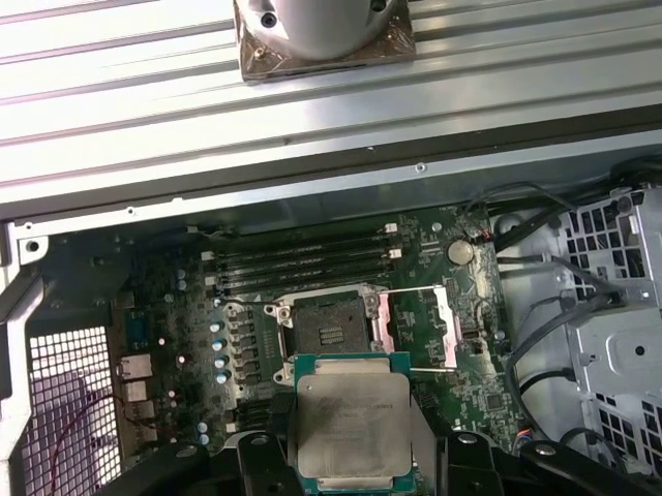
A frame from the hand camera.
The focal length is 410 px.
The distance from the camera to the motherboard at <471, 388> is 328 millimeters.
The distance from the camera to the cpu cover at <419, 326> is 333 millimeters.
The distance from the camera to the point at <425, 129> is 365 millimeters.
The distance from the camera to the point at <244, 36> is 368 millimeters.
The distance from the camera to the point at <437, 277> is 335 millimeters.
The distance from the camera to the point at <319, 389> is 158 millimeters.
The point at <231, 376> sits 332 millimeters from the camera.
